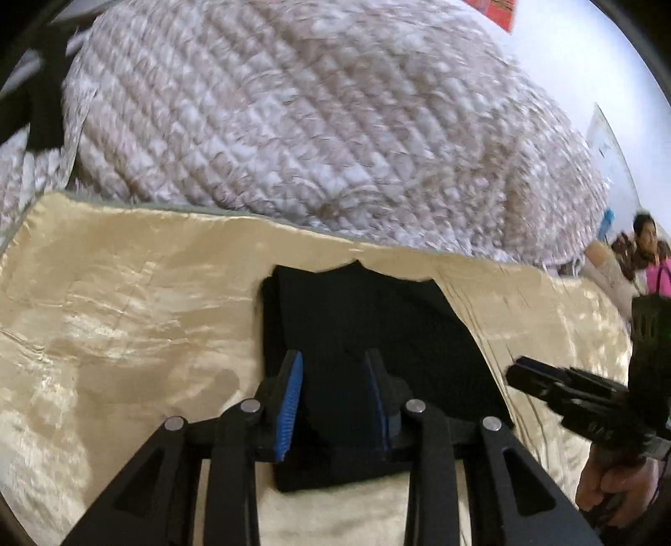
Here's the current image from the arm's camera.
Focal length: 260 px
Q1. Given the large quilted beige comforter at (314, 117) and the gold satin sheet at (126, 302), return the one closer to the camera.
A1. The gold satin sheet.

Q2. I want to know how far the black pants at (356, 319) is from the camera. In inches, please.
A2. 8.8 inches.

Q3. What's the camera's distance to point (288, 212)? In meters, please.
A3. 0.372 meters.

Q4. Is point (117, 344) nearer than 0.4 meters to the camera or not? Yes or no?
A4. Yes.

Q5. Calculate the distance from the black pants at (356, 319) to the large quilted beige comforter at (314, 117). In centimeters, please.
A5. 29.3 centimeters.

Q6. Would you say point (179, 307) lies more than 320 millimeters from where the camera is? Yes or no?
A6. No.

